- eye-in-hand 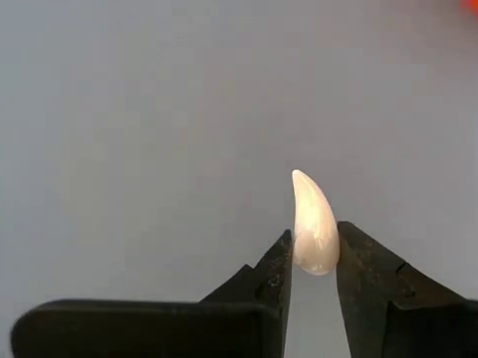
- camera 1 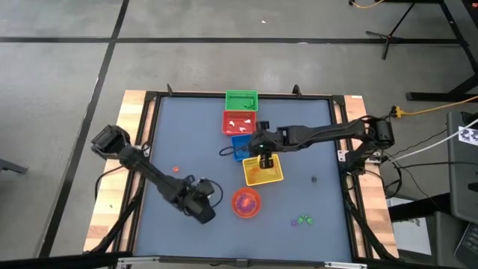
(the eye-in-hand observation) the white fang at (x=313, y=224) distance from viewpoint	0.107m
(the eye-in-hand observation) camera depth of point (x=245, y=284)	0.064m
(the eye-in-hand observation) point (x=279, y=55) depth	0.137m
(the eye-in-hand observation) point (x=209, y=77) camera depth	0.139m
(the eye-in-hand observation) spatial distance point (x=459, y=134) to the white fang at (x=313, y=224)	0.084m
